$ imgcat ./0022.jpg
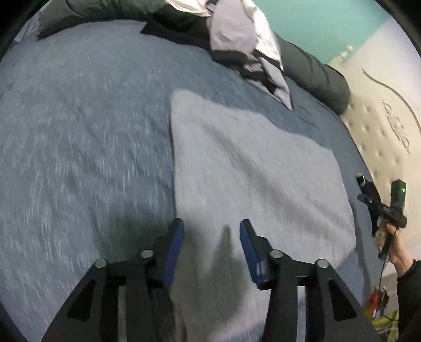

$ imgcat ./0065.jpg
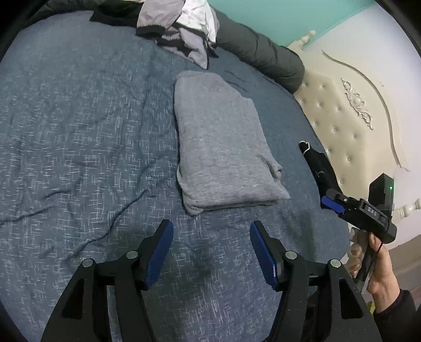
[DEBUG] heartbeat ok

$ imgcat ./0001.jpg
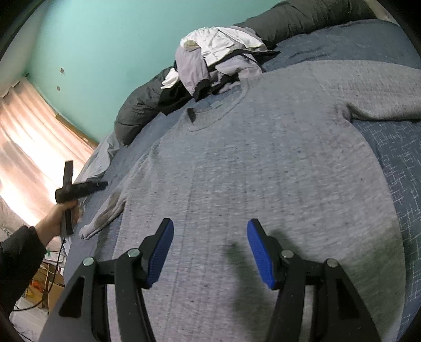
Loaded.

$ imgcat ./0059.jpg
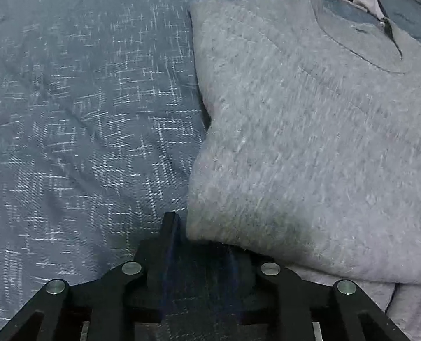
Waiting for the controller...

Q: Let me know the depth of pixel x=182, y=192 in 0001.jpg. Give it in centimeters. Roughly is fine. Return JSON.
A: {"answer_cm": 24}
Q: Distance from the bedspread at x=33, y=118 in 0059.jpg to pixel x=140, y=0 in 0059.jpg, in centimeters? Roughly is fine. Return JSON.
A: {"answer_cm": 17}
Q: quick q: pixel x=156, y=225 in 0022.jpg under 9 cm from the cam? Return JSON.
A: {"answer": false}
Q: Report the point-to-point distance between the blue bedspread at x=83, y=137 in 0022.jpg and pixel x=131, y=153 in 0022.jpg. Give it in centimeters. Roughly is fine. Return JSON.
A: {"answer_cm": 6}
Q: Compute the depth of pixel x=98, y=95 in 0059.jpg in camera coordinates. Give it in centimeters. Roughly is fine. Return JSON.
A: {"answer_cm": 15}
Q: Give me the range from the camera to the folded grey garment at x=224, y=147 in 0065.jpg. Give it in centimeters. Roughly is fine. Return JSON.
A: {"answer_cm": 26}
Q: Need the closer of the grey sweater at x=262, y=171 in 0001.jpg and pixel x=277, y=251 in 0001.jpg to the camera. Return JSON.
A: {"answer": "pixel x=277, y=251 in 0001.jpg"}
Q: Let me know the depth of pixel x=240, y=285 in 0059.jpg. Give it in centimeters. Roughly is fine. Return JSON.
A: {"answer_cm": 8}
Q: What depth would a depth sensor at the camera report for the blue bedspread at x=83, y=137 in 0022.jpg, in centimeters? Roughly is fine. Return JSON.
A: {"answer_cm": 14}
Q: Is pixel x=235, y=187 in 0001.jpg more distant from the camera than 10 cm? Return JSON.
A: {"answer": true}
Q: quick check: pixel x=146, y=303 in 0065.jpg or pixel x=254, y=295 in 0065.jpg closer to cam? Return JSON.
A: {"answer": "pixel x=146, y=303 in 0065.jpg"}
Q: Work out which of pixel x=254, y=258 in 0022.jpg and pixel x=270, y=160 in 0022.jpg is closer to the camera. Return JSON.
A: {"answer": "pixel x=254, y=258 in 0022.jpg"}
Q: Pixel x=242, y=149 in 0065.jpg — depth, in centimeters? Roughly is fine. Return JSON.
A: {"answer_cm": 30}
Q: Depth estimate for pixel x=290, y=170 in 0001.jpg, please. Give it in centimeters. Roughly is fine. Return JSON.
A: {"answer_cm": 15}
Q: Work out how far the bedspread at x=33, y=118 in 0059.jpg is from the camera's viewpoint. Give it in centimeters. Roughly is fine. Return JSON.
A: {"answer_cm": 13}
